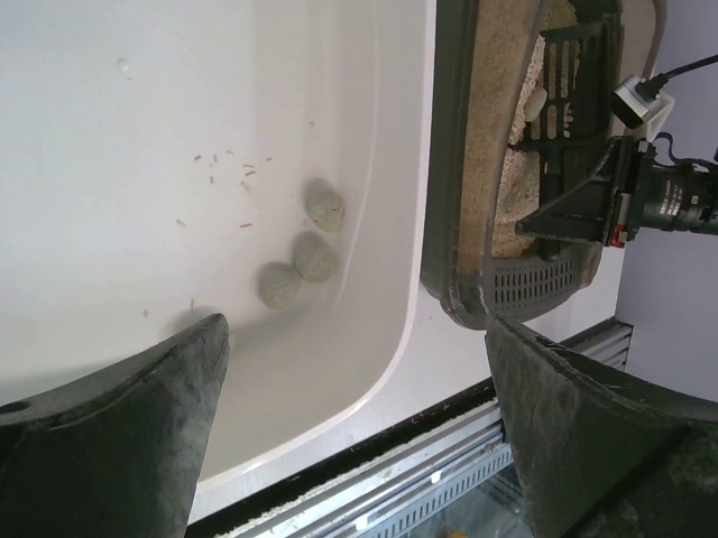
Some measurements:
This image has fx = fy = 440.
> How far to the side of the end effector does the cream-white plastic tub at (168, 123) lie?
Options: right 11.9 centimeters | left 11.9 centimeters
left 11.9 centimeters
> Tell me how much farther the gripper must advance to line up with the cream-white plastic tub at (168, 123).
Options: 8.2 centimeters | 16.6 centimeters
16.6 centimeters
